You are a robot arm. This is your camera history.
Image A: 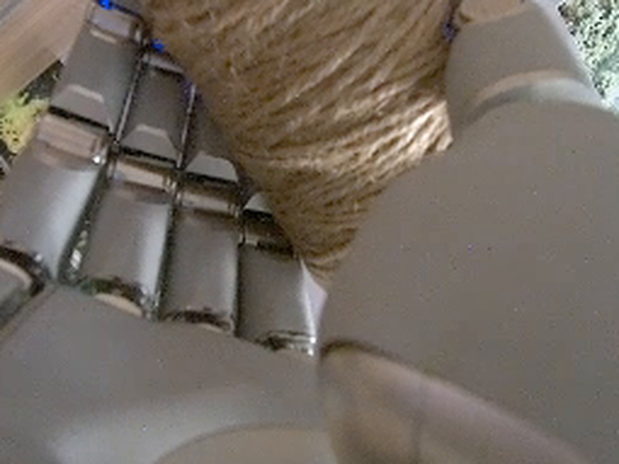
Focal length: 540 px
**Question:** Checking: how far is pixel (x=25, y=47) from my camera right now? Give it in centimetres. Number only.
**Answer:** 44.6

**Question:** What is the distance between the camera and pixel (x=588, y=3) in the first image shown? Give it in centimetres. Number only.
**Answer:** 61.5

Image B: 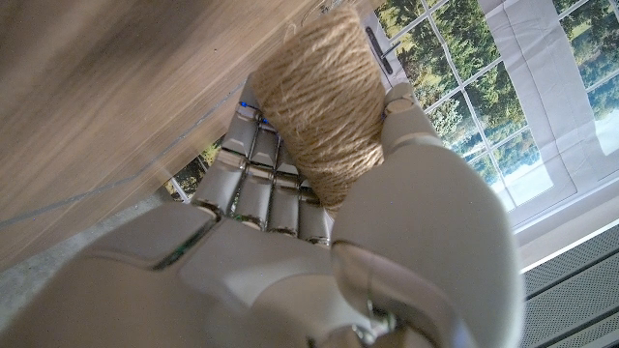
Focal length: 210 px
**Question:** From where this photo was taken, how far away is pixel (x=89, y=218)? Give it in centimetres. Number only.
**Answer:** 42.8

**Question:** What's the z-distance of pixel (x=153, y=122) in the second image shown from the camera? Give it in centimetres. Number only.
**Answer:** 25.7

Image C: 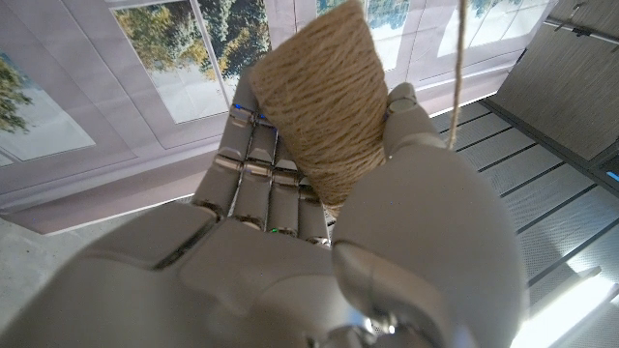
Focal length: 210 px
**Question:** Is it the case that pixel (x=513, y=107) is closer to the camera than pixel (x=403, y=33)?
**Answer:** No.

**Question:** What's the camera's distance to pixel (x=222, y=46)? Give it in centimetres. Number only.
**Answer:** 41.0

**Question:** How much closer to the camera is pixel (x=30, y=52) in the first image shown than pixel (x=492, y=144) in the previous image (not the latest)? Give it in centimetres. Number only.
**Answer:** 15.9

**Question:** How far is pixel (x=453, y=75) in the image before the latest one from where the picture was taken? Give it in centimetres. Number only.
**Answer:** 58.7

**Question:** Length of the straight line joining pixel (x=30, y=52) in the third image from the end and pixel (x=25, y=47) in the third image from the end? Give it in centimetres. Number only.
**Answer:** 2.9

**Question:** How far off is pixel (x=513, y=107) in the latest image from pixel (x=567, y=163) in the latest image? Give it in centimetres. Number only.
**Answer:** 51.9

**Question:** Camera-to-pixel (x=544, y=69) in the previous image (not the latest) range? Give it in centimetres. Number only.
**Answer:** 58.2

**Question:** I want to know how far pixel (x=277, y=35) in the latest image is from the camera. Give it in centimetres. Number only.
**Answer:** 43.4

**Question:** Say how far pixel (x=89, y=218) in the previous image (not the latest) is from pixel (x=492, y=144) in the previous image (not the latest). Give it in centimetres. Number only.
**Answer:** 100.8

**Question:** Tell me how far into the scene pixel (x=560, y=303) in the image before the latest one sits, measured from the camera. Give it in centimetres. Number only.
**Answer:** 111.3

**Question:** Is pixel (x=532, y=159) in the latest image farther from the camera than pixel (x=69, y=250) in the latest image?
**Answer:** Yes.

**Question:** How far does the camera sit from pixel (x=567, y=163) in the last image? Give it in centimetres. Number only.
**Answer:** 152.2

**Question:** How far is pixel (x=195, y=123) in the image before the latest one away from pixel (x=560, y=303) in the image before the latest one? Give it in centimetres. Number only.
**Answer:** 178.9

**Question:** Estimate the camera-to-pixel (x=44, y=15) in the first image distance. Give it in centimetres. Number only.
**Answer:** 40.6

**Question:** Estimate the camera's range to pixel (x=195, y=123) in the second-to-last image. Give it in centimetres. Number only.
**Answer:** 36.9

